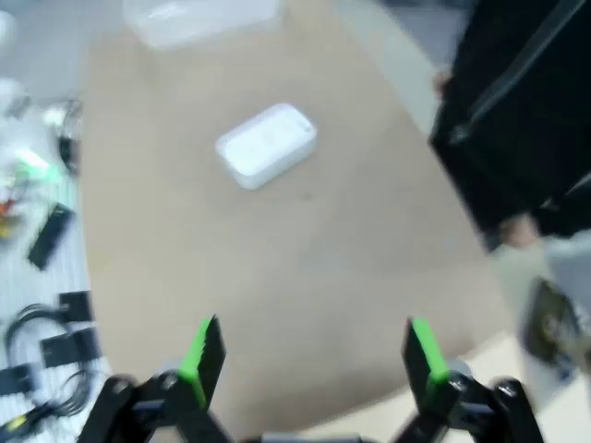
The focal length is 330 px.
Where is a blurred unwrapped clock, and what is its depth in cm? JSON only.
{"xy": [266, 144], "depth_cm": 46.7}
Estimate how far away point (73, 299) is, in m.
0.549
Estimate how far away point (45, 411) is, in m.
0.449
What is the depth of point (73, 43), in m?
1.845
